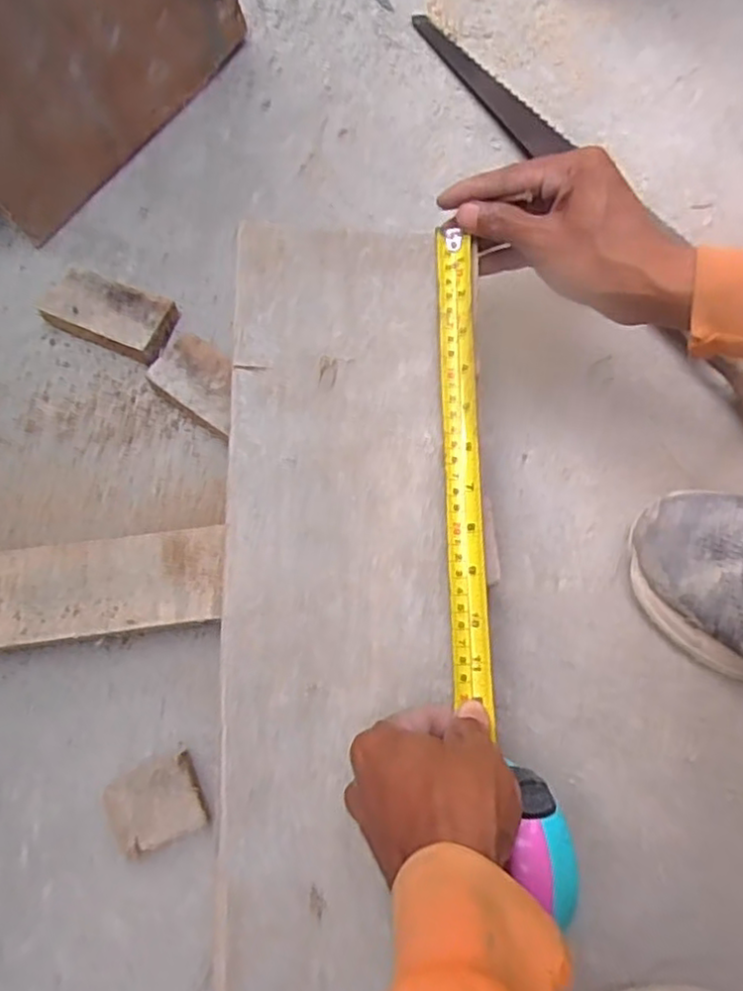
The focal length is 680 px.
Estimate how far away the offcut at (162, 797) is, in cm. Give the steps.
Endpoints: (108, 823), (199, 785)
Real size ≈ 5.9 cm
Apparent size = √((199 - 108)² + (823 - 785)²) = 99 px
Distance = focal length × real size / apparent size = 680 × 5.9 / 99 = 40.5 cm
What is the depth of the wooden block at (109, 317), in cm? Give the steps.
Endpoints: (49, 289), (169, 339)
Real size ≈ 9.6 cm
Apparent size = √((169 - 49)² + (339 - 289)²) = 130 px
Distance = focal length × real size / apparent size = 680 × 9.6 / 130 = 50.2 cm
